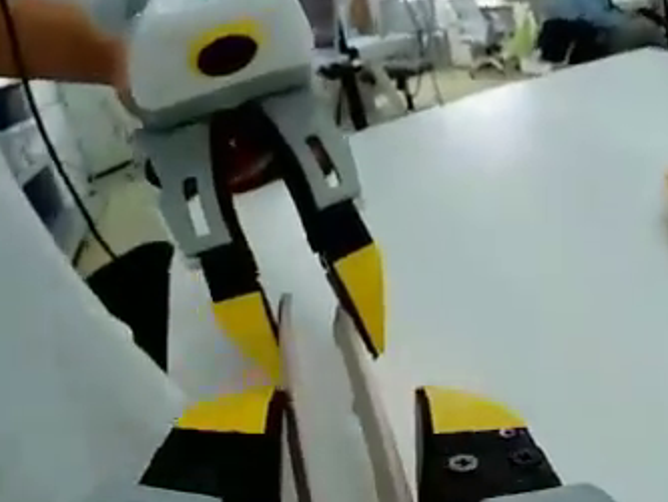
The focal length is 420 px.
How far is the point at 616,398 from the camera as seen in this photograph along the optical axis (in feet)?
0.61

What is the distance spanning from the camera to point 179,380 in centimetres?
28.9

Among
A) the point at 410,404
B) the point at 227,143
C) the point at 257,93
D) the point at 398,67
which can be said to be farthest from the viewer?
the point at 398,67

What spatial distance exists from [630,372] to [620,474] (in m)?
0.07

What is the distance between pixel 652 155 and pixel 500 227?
0.761 feet

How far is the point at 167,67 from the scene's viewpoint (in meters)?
0.14

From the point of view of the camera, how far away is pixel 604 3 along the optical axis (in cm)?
173.6

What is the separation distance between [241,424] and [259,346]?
0.08 metres

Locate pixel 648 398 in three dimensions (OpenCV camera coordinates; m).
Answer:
(0.168, 0.088, 0.175)

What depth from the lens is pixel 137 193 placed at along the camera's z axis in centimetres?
334.2

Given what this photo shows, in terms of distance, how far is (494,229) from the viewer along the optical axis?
35.5 cm

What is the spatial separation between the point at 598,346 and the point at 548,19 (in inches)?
96.39

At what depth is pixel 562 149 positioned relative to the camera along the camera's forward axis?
44.9 cm

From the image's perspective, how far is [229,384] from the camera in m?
0.28

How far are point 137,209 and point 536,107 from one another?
3036 mm

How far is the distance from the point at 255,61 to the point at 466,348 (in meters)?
0.20

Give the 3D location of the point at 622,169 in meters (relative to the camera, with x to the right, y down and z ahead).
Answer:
(0.309, -0.077, 0.373)

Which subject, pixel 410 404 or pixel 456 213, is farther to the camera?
pixel 456 213

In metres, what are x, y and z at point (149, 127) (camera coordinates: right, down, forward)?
(-0.083, -0.053, 0.171)

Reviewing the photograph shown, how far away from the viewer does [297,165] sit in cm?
18.4

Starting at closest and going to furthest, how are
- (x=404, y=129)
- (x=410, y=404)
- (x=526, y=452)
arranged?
(x=526, y=452), (x=410, y=404), (x=404, y=129)

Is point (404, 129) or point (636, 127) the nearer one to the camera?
point (636, 127)

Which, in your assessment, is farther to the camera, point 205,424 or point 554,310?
point 554,310
